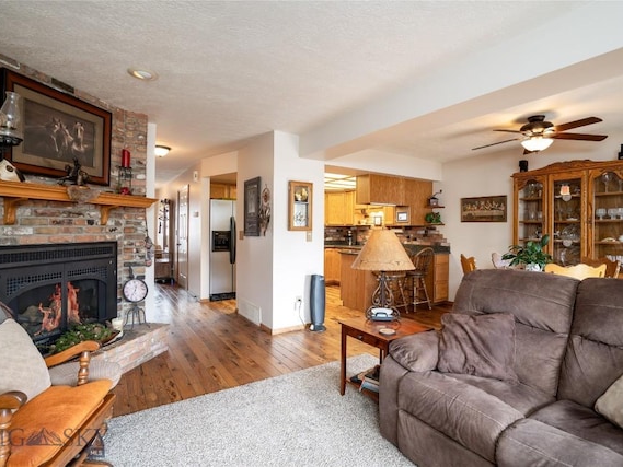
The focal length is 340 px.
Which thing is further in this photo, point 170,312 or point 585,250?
point 170,312

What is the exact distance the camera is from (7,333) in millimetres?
1666

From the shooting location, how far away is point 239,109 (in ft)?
11.0

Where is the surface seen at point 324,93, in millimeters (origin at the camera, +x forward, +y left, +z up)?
(2894, -118, 1209)

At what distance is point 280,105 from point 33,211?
2.20 metres

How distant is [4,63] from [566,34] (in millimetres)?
3631

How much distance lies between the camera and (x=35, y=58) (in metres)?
2.50

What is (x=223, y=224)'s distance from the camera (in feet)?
19.9

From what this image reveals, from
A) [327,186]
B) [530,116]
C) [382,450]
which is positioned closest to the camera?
[382,450]

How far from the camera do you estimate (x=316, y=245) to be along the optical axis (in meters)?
4.37

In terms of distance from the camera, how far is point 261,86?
2.81 meters

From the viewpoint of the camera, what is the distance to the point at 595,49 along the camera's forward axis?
1639mm

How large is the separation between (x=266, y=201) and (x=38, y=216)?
2.13 m

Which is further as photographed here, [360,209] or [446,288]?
[360,209]

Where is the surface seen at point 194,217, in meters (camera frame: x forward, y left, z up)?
(6.32, 2.16, 0.31)

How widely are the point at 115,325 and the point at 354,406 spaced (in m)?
2.25

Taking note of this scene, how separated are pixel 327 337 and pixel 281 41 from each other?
3.03 meters

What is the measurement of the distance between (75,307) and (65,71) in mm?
1962

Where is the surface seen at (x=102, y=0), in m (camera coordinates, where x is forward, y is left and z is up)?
(1.82, 1.09, 1.22)

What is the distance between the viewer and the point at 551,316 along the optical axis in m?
1.84

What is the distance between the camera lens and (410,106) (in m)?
2.67

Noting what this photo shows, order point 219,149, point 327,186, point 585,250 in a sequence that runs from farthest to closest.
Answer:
point 327,186 → point 219,149 → point 585,250
